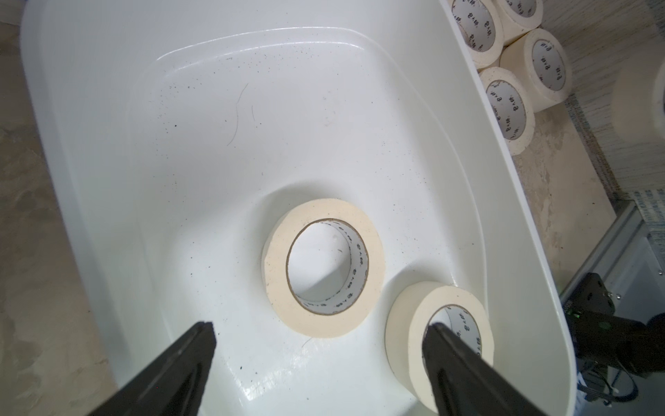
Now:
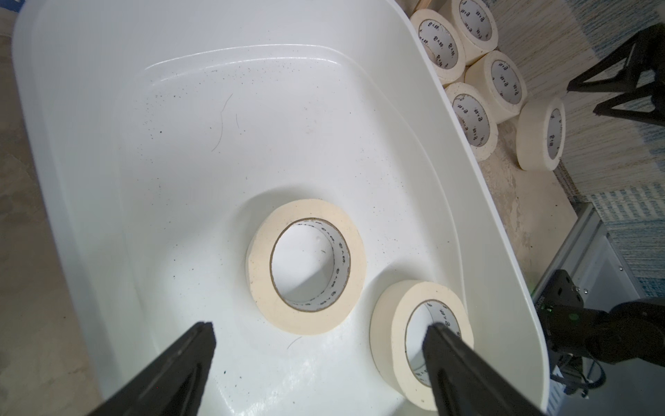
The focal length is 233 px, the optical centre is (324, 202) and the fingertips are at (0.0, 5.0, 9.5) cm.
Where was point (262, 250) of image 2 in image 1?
[278, 252]
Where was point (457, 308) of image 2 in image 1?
[478, 313]
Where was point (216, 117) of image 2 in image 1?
[231, 109]
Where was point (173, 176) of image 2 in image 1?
[188, 172]
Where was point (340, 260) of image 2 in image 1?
[357, 261]
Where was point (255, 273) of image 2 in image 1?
[271, 275]
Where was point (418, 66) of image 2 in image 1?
[450, 49]
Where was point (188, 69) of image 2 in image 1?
[202, 58]
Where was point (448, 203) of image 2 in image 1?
[475, 203]
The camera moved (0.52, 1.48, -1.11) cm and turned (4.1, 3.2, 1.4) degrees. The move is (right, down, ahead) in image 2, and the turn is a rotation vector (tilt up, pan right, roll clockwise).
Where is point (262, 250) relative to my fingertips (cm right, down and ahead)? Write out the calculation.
In image 1: (278, 252)
Lens distortion: small
Corrected for the turn = (278, 252) rotated by (-4.1, -3.2, -1.4) degrees = (265, 272)
Disparity in y = 272 - 250 = 22 px
Pixels from centre = 272 - 202 = 70 px
Depth = (focal length * move down - pixels from centre * move ahead) / disparity = (233 * 1.48 - 70 * (-1.11)) / 22 = (344.84 - (-77.7)) / 22 = 422.54 / 22 = 19.2 cm
Right of the camera ~ -5.1 cm
Down from the camera ~ 3.7 cm
Offset = (right, down, depth) - fingertips = (-5.1, 3.7, 19.2) - (0.0, 5.0, 9.5) = (-5.1, -1.3, 9.7) cm
Would closing now pinch that exact spot? no
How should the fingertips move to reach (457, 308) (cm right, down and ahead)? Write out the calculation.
In image 1: (478, 313)
Lens distortion: small
Corrected for the turn = (478, 313) rotated by (-4.1, -3.2, -1.4) degrees = (468, 326)
Disparity in y = 326 - 308 = 18 px
Pixels from centre = 326 - 202 = 124 px
Depth = (focal length * move down - pixels from centre * move ahead) / disparity = (233 * 1.48 - 124 * (-1.11)) / 18 = (344.84 - (-137.64)) / 18 = 482.48 / 18 = 26.8 cm
Right of the camera ~ 15.3 cm
Down from the camera ~ 11.4 cm
Offset = (right, down, depth) - fingertips = (15.3, 11.4, 26.8) - (0.0, 5.0, 9.5) = (15.3, 6.4, 17.3) cm
Would closing now pinch that exact spot? no
